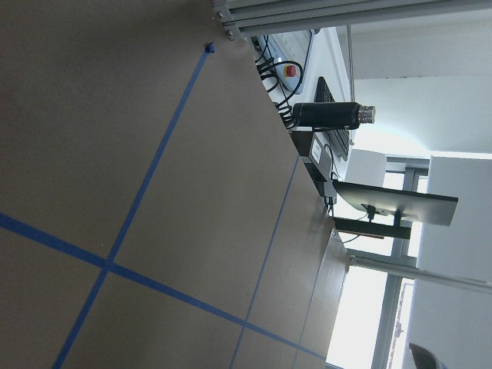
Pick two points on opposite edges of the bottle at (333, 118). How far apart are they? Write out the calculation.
Physical span ≈ 7.5 cm
Edges: (333, 102), (333, 129)
Span in the image = 129 − 102 = 27 px
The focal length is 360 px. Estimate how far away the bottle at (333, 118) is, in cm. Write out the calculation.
Distance from the camera = focal length × physical span / span in the image = 360 × 7.5 / 27 = 100.0 cm
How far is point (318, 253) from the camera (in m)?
1.081
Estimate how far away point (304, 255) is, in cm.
96.9
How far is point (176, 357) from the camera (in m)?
0.518
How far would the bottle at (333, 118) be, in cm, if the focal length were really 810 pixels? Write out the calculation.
Distance from the camera = focal length × physical span / span in the image = 810 × 7.5 / 27 = 225.0 cm
